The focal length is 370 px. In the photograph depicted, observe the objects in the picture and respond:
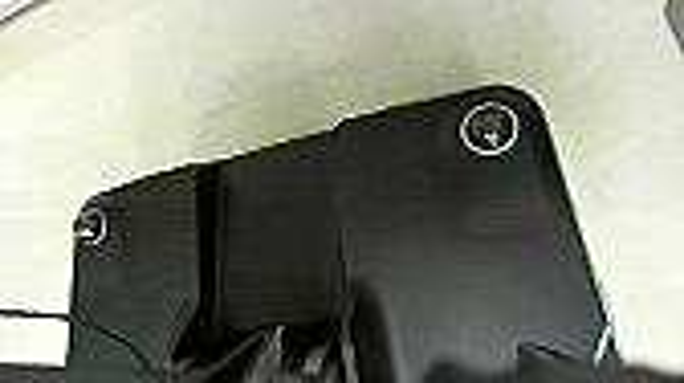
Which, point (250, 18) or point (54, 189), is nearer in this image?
point (250, 18)

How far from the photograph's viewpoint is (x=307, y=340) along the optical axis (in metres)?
0.37

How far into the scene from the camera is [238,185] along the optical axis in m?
0.51

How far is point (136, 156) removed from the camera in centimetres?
85.9

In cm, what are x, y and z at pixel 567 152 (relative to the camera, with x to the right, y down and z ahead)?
(36.8, -6.0, 59.3)

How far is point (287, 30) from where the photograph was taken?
778 mm

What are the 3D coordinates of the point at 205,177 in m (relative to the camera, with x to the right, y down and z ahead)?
(-0.185, -0.017, 0.502)

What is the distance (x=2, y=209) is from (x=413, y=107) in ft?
3.75

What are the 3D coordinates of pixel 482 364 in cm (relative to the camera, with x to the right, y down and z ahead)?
(13.0, 16.1, 33.6)

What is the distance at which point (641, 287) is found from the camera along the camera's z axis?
539 millimetres

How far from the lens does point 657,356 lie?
52.3cm

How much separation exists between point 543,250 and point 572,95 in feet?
1.27

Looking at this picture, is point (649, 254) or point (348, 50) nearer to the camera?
point (649, 254)

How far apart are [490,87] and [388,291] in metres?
0.23

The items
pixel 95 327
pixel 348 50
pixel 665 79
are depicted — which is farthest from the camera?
pixel 348 50

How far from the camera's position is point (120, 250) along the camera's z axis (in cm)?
50.2

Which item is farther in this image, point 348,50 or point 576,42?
point 348,50

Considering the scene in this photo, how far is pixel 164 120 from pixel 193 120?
7.8 cm

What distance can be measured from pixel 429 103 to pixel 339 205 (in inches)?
5.78

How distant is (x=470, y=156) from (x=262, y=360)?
302mm

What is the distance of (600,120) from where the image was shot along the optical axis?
0.59 m

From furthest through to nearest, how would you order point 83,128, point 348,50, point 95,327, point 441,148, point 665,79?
1. point 83,128
2. point 348,50
3. point 665,79
4. point 95,327
5. point 441,148

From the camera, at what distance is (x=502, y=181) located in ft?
1.18
